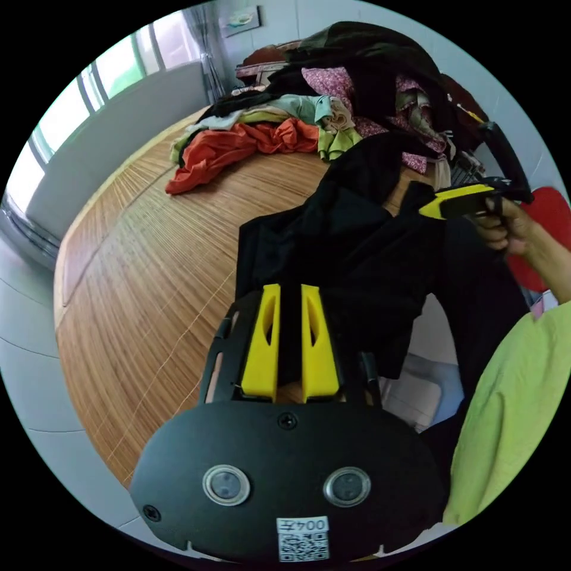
how far behind point column 381, row 203, depth-wise, is point column 207, row 173 in mm? Just the number. -> 46
delta depth point column 304, row 154 vs point column 201, row 288 in mm? Just the number. -> 123
Roughly how much farther back than point column 168, row 402 is point column 278, row 187 in mm? Just the number. -> 138
What's the distance to point column 184, row 348 from the camera position in mm? Just the number. -> 239
Point column 278, row 187 is how far from point column 381, row 203 in mm? Just the number. -> 236
If I drew a straight line from point column 304, row 154 to point column 207, row 173, how long would it be in mm? Just the number. -> 278
